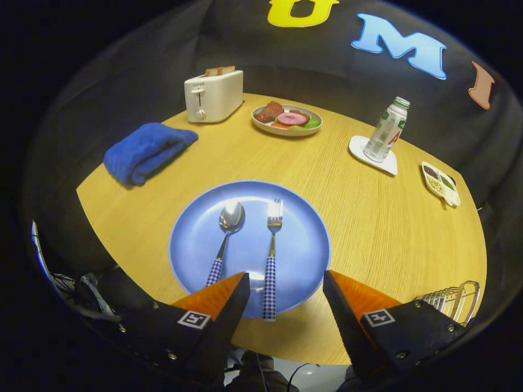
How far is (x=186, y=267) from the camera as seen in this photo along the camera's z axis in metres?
0.196

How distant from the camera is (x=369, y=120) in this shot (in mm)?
557

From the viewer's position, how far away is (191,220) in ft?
0.779

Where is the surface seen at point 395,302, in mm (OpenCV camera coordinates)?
(78, 75, 65)

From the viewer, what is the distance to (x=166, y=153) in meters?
0.338

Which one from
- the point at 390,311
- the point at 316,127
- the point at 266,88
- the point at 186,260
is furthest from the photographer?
the point at 266,88

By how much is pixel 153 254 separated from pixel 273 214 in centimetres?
19.9

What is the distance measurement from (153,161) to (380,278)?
18.59 inches

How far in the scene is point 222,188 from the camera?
0.871 feet

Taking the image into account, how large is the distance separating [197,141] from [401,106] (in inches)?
19.28

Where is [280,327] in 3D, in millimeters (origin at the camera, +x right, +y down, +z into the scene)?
(14, 183, 159)

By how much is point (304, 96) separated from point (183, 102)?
75.1cm

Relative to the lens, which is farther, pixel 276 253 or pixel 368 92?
pixel 368 92

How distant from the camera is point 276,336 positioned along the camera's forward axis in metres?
0.150

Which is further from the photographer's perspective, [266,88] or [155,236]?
[266,88]

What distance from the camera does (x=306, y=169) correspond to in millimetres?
347

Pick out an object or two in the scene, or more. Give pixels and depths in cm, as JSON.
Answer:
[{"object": "fork", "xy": [272, 256], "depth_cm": 21.4}]

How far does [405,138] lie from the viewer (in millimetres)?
513
